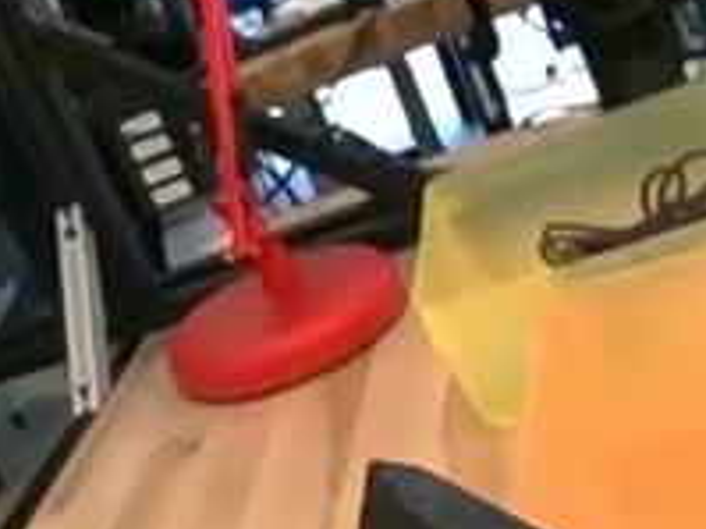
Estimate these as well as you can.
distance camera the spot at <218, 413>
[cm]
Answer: Looks like 67.3 cm.
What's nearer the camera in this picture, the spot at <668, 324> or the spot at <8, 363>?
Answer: The spot at <668, 324>, by the look of it.
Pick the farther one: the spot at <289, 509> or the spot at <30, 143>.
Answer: The spot at <30, 143> is deeper.
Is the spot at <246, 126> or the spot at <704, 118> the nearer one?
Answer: Looks like the spot at <704, 118>.
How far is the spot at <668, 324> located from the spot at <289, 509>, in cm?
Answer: I'd say 18.2 cm.
